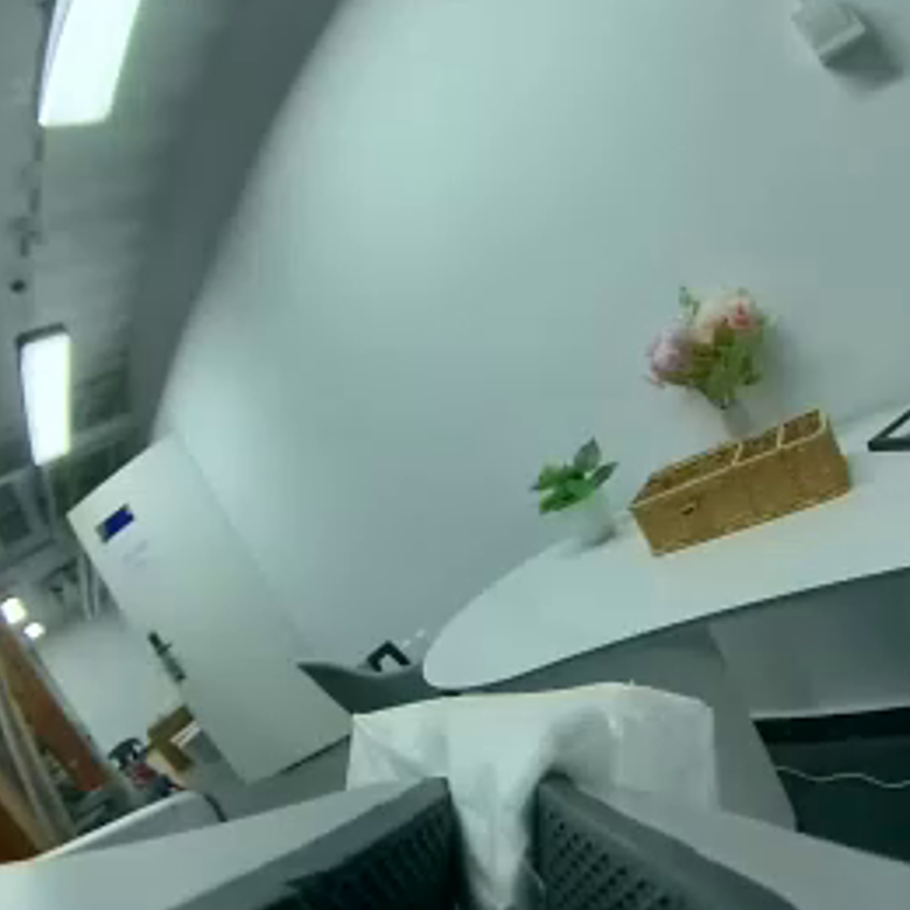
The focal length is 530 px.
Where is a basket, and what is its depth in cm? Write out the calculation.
Position in the image: (740, 481)
Opposite edges: (639, 524), (839, 448)
Apparent size = sqrt((839 - 639)**2 + (524 - 448)**2) = 214 px
Real size ~ 31.4 cm
Distance from the camera = focal length * real size / apparent size = 530 * 31.4 / 214 = 77.8 cm
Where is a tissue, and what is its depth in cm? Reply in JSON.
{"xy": [505, 848], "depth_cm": 9.7}
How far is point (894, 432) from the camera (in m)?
0.698
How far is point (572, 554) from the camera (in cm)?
111.3
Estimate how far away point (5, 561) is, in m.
3.284
